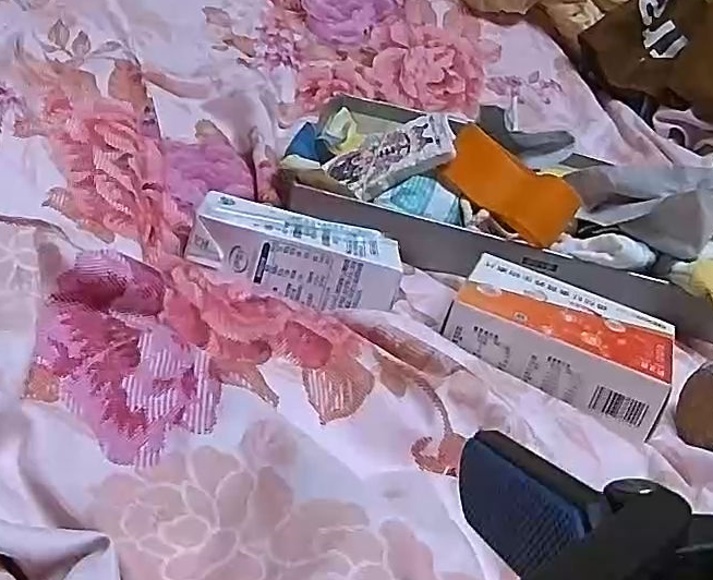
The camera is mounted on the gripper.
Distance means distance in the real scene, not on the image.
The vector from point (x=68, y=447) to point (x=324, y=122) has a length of 467 mm.
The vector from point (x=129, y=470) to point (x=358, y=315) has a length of 178 mm.
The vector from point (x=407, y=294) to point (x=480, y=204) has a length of 89 mm.
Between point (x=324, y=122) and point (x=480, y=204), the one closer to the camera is point (x=480, y=204).
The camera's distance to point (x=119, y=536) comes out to 228 mm.
